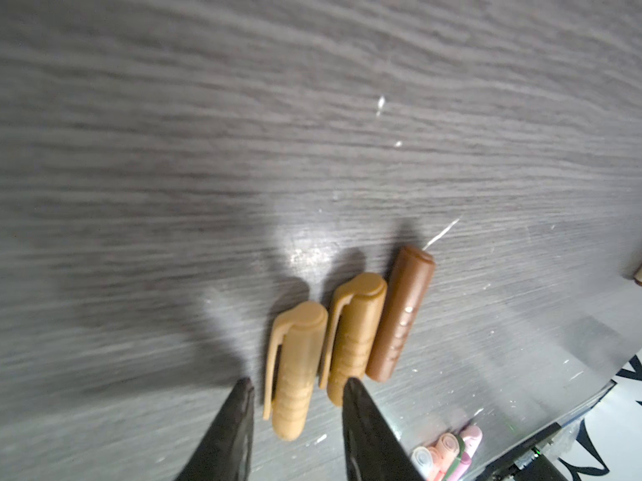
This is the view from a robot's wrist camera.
- side shift to align with the brown cap at pixel (401, 314) (centimetres; count left as positive): -3.8
- left-right and up-down from the gripper axis to the tan cap at pixel (295, 370) (centimetres; use signs: + is left and down): [-0.1, -1.2]
- TCP vertical move in camera frame for the brown cap at pixel (401, 314): up
- fingertips to the brown cap at pixel (401, 314) along approach axis (centimetres): 1.5
